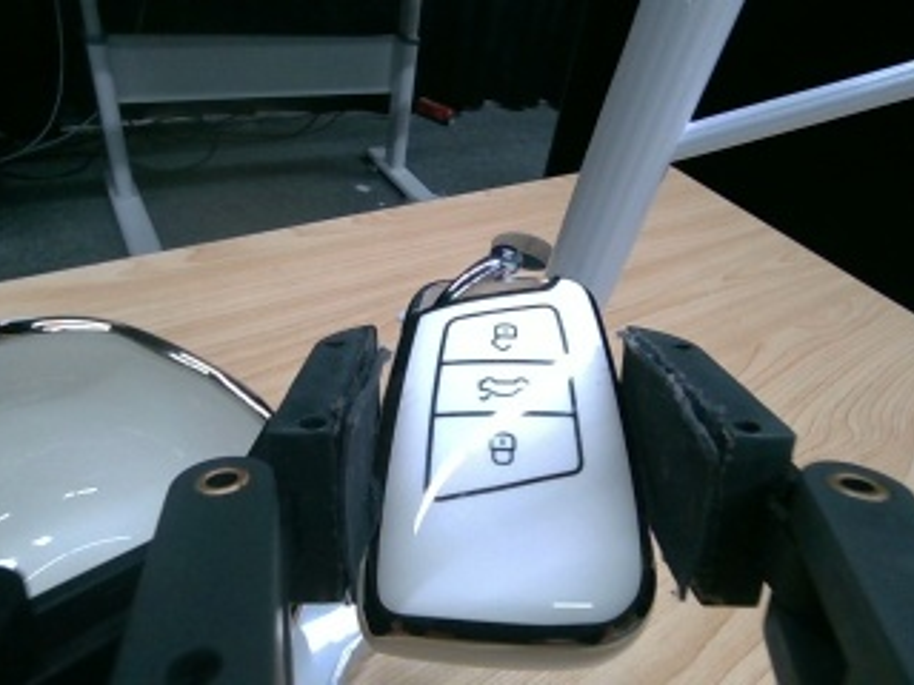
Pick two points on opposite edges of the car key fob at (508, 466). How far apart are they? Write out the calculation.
Real size ≈ 3.7 cm
Opposite edges: (381, 450), (633, 483)
Size in pixels = √((633 − 381)² + (483 − 450)²) = 254 px
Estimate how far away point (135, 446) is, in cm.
21.0
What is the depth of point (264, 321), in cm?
35.9
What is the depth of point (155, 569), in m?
0.06
